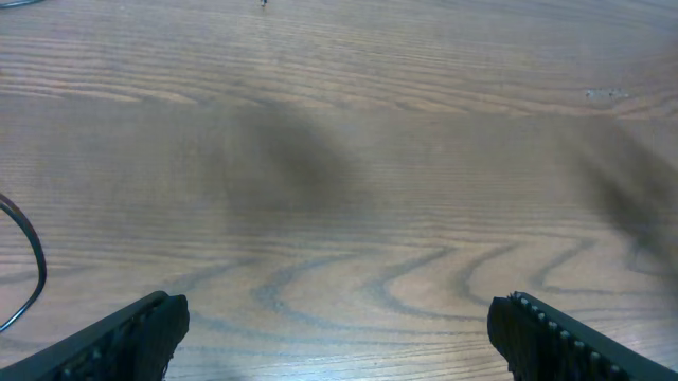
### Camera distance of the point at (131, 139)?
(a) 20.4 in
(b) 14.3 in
(b) 14.3 in

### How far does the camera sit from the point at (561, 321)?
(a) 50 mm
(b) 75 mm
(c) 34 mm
(b) 75 mm

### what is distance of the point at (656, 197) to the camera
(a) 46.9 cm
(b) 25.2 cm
(a) 46.9 cm

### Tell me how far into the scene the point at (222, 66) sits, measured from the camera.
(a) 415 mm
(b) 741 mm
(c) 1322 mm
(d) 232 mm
(a) 415 mm

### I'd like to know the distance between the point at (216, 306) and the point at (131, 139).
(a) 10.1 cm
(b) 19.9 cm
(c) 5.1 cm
(b) 19.9 cm

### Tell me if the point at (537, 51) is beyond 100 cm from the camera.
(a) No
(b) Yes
(a) No

